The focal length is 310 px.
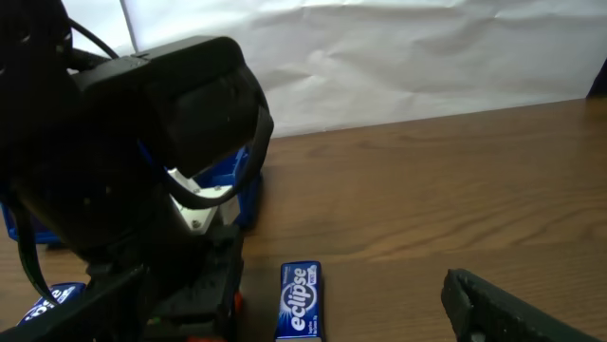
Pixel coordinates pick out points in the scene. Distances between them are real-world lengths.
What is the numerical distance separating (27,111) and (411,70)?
21.79 inches

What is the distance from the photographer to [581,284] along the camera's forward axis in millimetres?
264

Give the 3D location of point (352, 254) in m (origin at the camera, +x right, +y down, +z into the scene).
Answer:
(0.054, 0.085, 0.330)

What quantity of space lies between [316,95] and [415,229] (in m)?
0.32

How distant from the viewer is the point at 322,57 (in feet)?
1.75

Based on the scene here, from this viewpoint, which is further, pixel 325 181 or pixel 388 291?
pixel 325 181

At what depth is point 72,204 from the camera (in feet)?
0.44

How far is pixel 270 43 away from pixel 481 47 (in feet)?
1.20

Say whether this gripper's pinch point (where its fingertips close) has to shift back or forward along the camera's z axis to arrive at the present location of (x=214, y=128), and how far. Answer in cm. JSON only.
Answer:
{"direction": "forward", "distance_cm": 5.1}

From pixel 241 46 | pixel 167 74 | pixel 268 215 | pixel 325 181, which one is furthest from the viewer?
pixel 241 46

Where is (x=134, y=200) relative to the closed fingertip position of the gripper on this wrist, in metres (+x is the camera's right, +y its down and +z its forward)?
(-0.082, -0.017, 0.052)

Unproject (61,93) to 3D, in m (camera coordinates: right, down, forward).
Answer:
(-0.091, -0.030, 0.116)

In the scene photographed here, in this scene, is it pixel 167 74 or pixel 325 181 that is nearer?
pixel 167 74

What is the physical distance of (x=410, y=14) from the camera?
50.3 centimetres

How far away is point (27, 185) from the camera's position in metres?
0.12

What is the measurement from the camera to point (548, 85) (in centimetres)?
57.5

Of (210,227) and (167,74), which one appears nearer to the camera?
(167,74)

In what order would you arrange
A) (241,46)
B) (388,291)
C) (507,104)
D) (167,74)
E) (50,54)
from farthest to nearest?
1. (507,104)
2. (241,46)
3. (388,291)
4. (167,74)
5. (50,54)

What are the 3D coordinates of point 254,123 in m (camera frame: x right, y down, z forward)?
(-0.025, -0.027, 0.167)

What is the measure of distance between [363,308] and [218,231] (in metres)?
0.15

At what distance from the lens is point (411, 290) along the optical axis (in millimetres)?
282

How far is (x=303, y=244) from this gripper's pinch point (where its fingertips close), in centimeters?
25.9

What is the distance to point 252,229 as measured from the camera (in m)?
0.39

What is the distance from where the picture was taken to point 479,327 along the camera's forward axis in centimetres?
8.4

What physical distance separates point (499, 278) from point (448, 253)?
0.05m

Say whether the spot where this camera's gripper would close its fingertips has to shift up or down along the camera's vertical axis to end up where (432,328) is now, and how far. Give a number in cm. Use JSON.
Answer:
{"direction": "down", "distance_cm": 9.4}

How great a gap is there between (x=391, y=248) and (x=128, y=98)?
0.28 m
